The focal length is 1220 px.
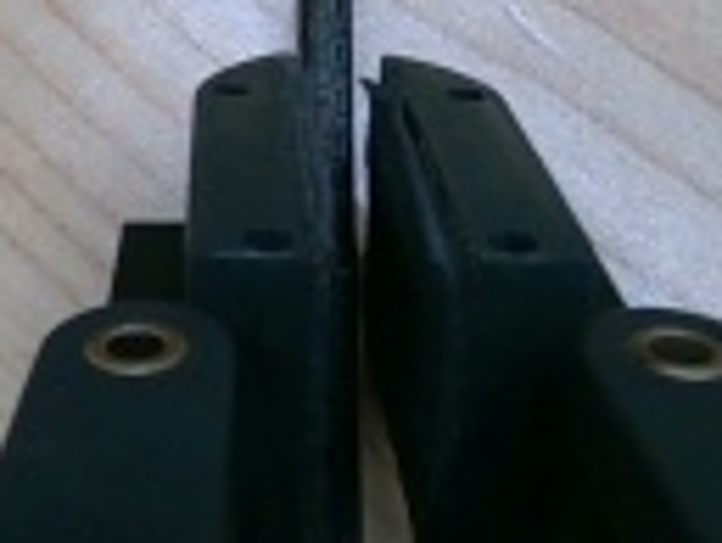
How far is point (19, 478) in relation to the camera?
0.061 metres

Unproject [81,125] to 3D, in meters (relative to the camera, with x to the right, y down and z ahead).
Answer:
(-0.027, -0.014, 0.114)

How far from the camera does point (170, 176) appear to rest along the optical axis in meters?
0.113

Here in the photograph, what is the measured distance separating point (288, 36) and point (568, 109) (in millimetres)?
28

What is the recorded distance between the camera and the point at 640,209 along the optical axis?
0.384ft

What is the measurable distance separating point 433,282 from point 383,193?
15mm

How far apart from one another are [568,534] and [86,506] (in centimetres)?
3.3

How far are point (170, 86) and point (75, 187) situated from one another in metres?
0.014

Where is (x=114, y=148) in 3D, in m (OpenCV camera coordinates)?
(-0.023, -0.012, 0.113)

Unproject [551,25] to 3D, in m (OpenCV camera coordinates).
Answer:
(0.019, -0.025, 0.122)

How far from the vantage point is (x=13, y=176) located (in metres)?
0.112

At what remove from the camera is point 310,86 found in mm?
101

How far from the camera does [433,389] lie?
79 mm

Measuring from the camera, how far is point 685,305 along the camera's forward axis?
0.115m

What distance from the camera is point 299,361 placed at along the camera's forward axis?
78mm

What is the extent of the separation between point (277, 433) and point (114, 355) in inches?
0.51

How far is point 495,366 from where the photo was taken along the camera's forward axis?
0.254 feet
